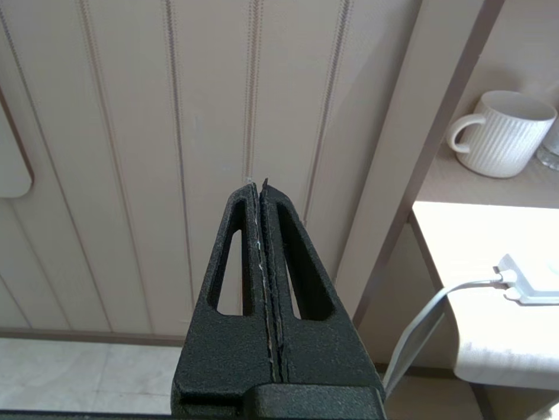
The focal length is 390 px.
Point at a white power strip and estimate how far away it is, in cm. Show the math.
Position in the image: (556, 281)
Edges: (550, 257), (550, 304)
Span in pixels = 304 − 257 = 47 px
Physical span ≈ 5.1 cm
Distance = focal length × physical span / span in pixels = 390 × 5.1 / 47 = 42.3 cm
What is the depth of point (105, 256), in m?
0.809
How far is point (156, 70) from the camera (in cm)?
55.0
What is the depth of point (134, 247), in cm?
78.6
